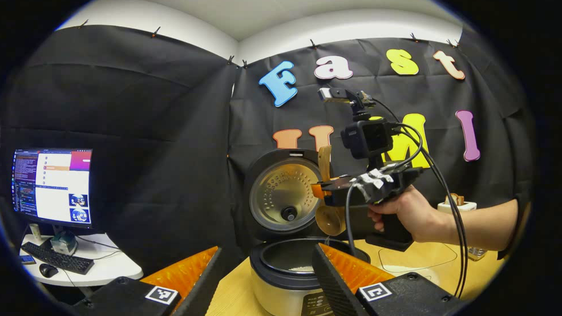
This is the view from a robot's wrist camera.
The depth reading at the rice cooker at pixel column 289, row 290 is 8.3 in.
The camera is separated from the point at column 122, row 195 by 21.6 in.
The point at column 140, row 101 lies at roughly 24.9 in from the camera.
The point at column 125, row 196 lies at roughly 22.0 in from the camera.
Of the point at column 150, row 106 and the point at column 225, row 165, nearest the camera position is the point at column 150, row 106.
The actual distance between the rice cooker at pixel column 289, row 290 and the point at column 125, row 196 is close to 30.9 in.
